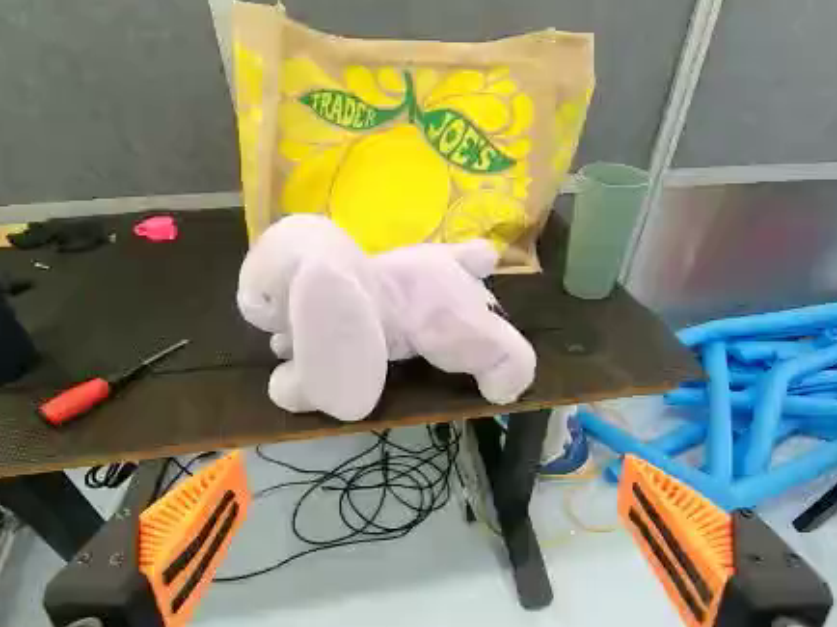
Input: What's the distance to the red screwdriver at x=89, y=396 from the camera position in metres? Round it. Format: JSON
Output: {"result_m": 0.50}
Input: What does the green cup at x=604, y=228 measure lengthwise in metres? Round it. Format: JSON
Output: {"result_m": 0.18}
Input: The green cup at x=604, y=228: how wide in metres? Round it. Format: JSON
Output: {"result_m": 0.08}
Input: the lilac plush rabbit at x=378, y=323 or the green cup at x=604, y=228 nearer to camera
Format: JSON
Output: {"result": "lilac plush rabbit"}
